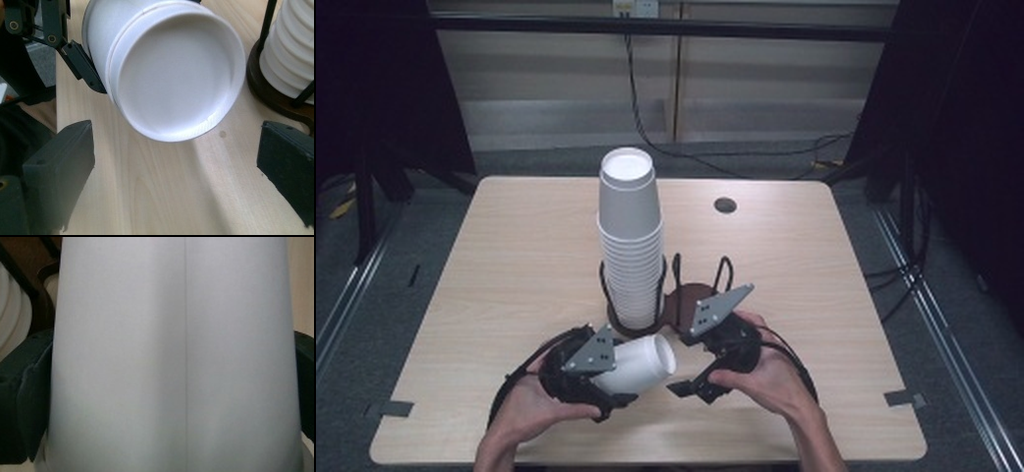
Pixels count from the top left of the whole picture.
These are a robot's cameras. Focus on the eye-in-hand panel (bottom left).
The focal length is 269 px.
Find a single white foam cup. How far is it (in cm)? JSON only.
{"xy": [175, 325], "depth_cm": 5.8}
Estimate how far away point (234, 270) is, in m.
0.060
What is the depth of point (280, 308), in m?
0.065
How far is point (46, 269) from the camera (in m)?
0.199
